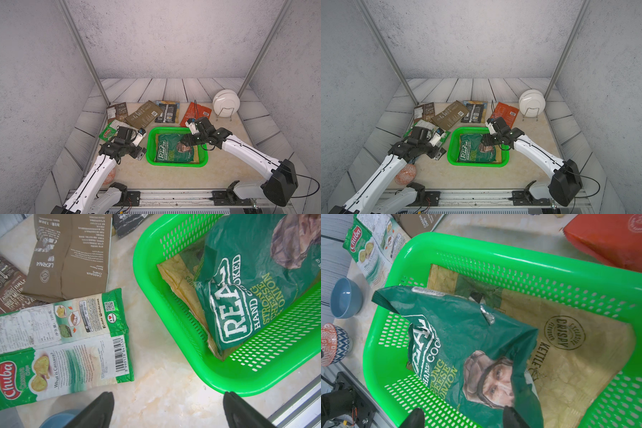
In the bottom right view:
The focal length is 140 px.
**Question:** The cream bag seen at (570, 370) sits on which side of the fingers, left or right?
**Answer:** Right

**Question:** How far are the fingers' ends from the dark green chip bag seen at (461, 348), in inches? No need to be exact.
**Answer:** 3 in

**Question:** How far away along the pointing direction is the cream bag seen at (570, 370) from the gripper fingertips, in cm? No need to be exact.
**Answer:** 8 cm

